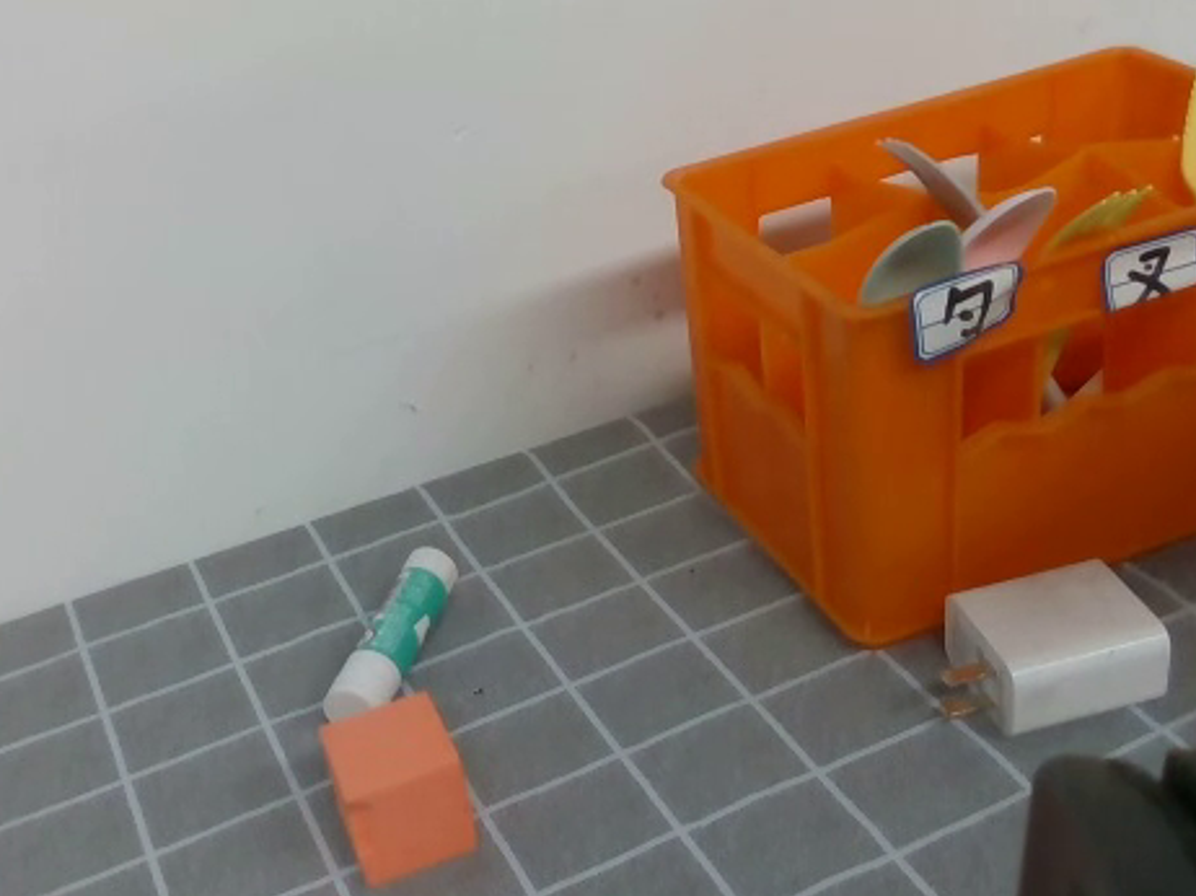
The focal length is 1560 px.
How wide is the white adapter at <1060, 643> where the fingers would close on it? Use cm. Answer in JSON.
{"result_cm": 6.6}
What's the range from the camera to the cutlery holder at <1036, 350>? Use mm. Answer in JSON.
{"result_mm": 510}
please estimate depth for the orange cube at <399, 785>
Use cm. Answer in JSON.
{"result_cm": 45.9}
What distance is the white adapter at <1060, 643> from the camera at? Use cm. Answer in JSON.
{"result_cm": 48.7}
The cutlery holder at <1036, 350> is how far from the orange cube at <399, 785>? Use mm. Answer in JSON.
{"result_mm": 247}
